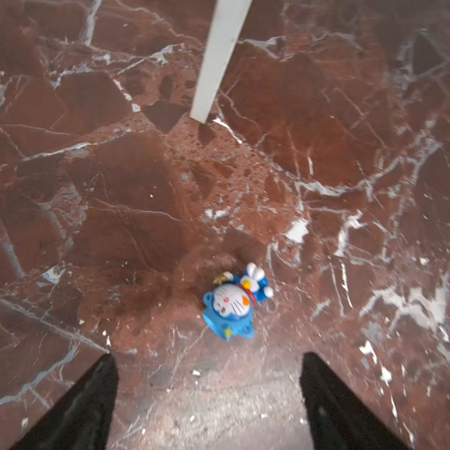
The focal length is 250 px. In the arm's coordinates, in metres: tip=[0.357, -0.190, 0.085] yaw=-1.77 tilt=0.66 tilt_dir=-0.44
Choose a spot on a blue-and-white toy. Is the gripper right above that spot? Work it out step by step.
Blue-and-white toy: pixel (234, 302)
Going straight down, the gripper lands at: (185, 326)
Offset right in the image ~ 0.026 m
Offset up in the image ~ 0.018 m
Image right, in the arm's axes = (cos(yaw), sin(yaw)) = (cos(-1.77), sin(-1.77)) = (-0.198, -0.980)
Image up, in the arm's axes = (-sin(yaw), cos(yaw)) = (0.980, -0.198)
Move = offset right * image right + offset up * image up = 0.026 * (-0.198, -0.980) + 0.018 * (0.980, -0.198) = (0.012, -0.029) m
New position = tip + move = (0.357, -0.190) + (0.012, -0.029) = (0.369, -0.219) m
Length of the move = sqrt(0.012**2 + (-0.029)**2) = 0.031 m
Lined up (within 0.02 m)? 0.031 >= 0.02, so no
